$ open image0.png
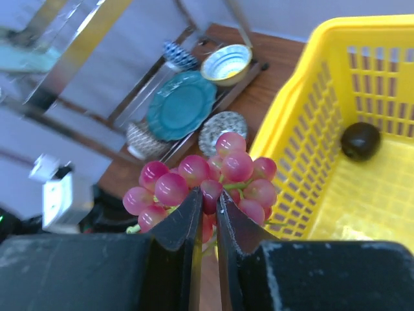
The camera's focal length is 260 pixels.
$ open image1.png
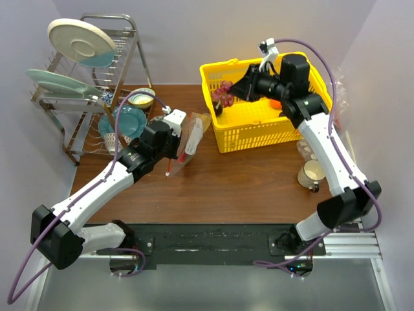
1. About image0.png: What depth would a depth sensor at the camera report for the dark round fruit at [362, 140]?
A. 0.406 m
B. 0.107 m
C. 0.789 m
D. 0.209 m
A
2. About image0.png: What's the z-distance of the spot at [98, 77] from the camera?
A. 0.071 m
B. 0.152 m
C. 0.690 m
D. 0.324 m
C
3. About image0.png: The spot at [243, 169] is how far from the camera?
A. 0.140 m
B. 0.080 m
A
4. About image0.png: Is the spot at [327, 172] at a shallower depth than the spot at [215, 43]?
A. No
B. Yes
B
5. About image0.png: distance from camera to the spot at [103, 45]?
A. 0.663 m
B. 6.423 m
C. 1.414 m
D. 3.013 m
A
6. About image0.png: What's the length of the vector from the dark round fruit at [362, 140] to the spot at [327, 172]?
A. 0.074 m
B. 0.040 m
A
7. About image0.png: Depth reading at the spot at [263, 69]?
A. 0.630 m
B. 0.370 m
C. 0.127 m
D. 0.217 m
A
